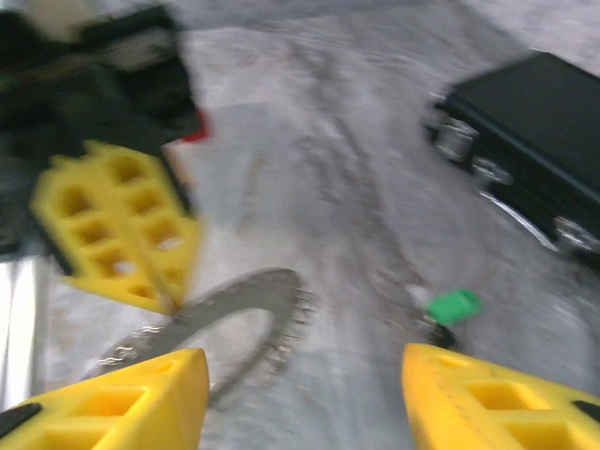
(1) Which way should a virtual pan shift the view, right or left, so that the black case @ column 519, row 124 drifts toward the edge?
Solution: Left.
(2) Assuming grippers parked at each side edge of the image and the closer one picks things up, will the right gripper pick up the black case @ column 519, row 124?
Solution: Yes.
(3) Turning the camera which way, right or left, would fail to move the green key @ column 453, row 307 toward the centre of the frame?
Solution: Left.
